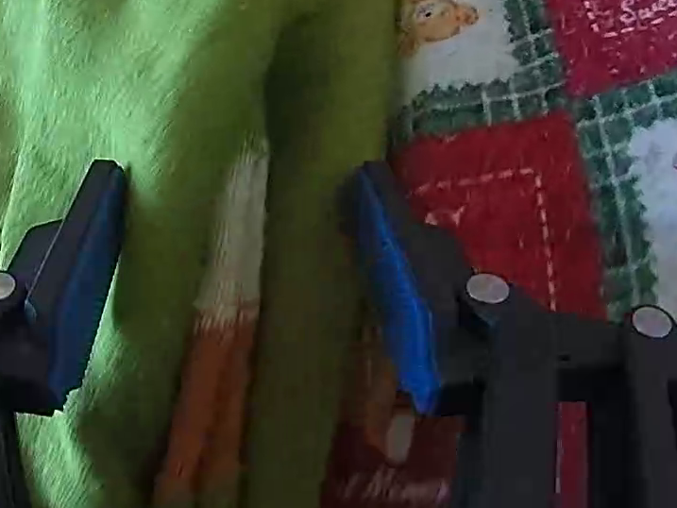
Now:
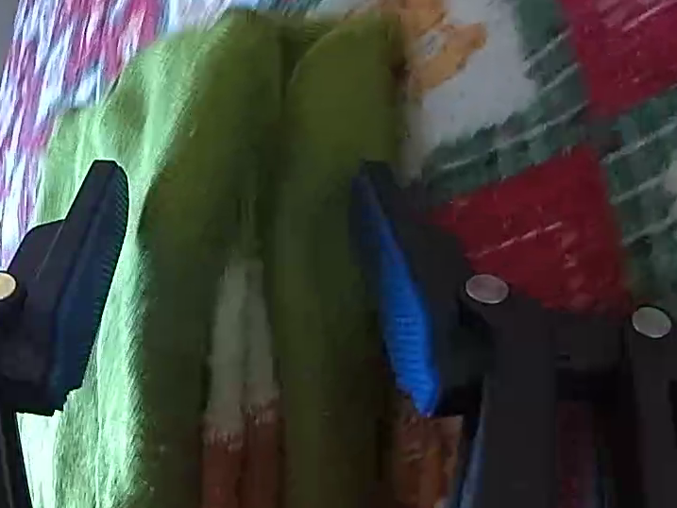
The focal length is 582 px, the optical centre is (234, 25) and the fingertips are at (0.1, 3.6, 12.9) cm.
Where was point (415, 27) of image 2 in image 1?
out of view
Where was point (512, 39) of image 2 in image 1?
[501, 23]
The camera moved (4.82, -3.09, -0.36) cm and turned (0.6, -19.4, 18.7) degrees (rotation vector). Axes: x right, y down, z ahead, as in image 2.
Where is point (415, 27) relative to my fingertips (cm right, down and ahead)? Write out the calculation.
Match in image 1: out of view, so can't triangulate
Depth: about 13.7 cm
Right of the camera = (x - centre x) * depth / focal length = (415 - 234) * 13.7 / 582 = 4.3 cm
Down from the camera = (y - centre y) * depth / focal length = (27 - 25) * 13.7 / 582 = 0.0 cm
From the fingertips = (right, down, depth) - fingertips = (4.3, 0.0, 13.7) - (0.1, 3.6, 12.9) = (4.2, -3.6, 0.8) cm
If I closed now, would that point be between the fingertips? no
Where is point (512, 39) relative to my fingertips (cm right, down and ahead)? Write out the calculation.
Match in image 1: (501, 23)
Lens distortion: large, but it mostly cancels out here
Without the rotation = (501, 23) rotated by (-0.6, 19.4, -18.7) degrees = (773, -116)
Shift in x = 773 - 512 = 261 px
Pixels from centre = 773 - 234 = 539 px
Depth = (focal length * move right - pixels from centre * move ahead) / shift = (582 * 4.82 - 539 * (-0.36)) / 261 = (2805.24 - (-194.04)) / 261 = 2999.28 / 261 = 11.5 cm
Right of the camera: about 6.0 cm
Down from the camera: about 0.3 cm
From the fingertips = (right, down, depth) - fingertips = (6.0, 0.3, 11.5) - (0.1, 3.6, 12.9) = (5.9, -3.3, -1.4) cm
If I closed now, would that point be between the fingertips? no
